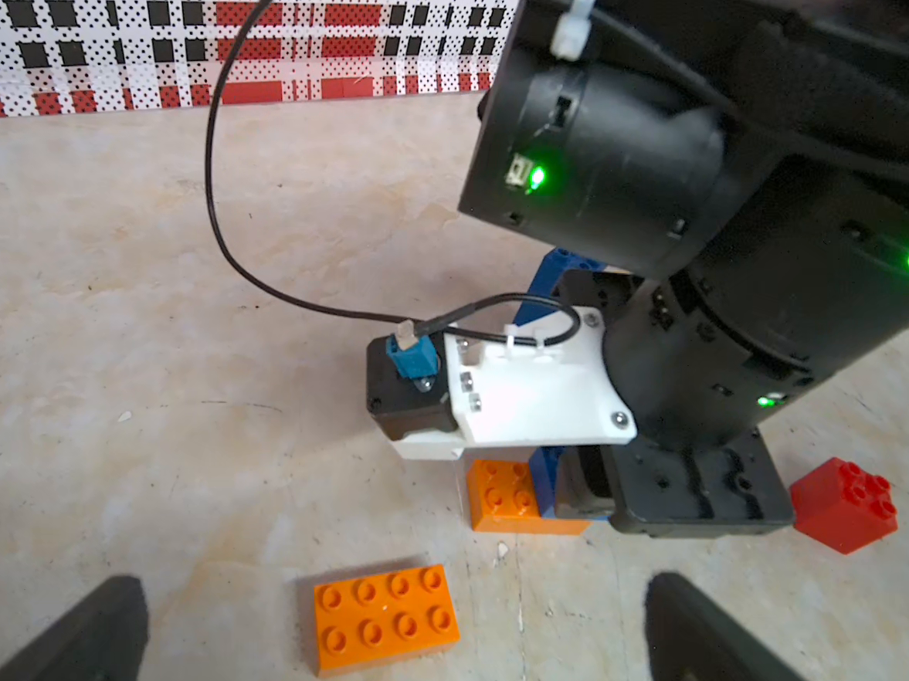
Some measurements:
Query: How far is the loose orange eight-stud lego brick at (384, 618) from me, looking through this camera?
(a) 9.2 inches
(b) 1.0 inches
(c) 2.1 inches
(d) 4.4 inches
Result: a
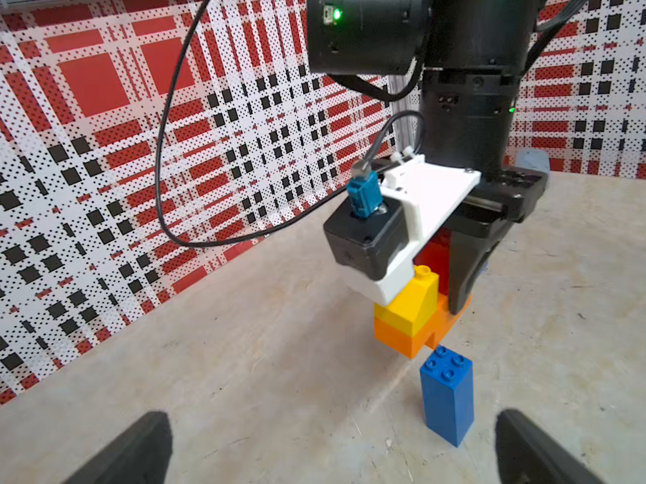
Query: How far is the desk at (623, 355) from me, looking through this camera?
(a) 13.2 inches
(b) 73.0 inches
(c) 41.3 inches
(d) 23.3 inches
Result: a
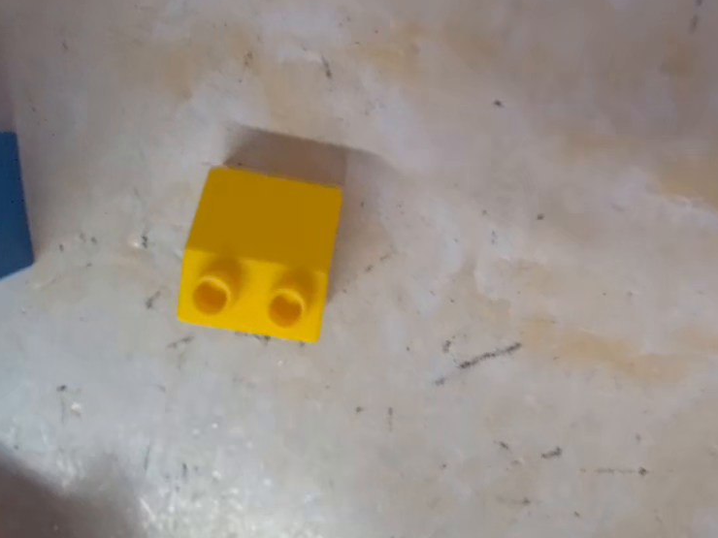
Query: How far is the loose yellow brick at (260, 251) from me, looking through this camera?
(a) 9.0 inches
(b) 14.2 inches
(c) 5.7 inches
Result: c
